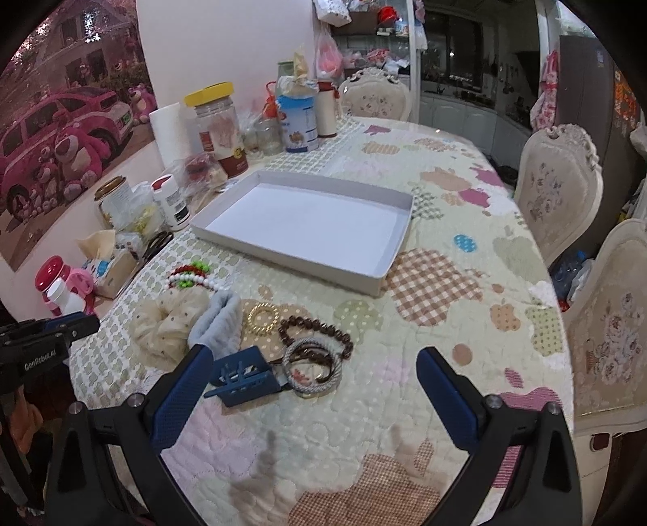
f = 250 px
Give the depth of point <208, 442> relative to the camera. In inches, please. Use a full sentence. Relative to the camera, point <208, 442> sits at a depth of 7.4 inches.
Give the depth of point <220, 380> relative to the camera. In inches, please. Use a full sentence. Relative to the camera, point <220, 380> sits at a depth of 7.9 inches.
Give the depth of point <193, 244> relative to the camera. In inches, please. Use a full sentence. Relative to the camera, point <193, 244> sits at a depth of 15.7 inches.
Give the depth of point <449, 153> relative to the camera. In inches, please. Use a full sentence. Relative to the camera, point <449, 153> sits at a depth of 23.6 inches.
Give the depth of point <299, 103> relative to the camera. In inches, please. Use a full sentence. Relative to the camera, point <299, 103> sits at a depth of 20.8 inches.
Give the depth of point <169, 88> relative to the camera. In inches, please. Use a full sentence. Relative to the camera, point <169, 88> sits at a depth of 16.6 inches.
